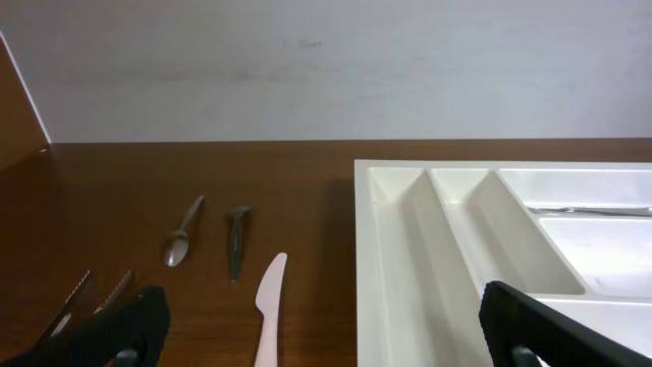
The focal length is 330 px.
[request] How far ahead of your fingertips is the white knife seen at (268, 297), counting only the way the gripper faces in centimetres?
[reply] 15.7 cm.
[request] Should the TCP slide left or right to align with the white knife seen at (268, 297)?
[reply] Left.
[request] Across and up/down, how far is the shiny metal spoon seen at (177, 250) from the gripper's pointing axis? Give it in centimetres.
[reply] Left by 16.1 cm, down by 14.8 cm.
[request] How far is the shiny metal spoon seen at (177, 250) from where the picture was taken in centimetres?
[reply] 35.5 cm.
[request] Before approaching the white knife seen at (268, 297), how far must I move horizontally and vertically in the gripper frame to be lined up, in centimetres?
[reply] Left by 5.4 cm, down by 15.6 cm.
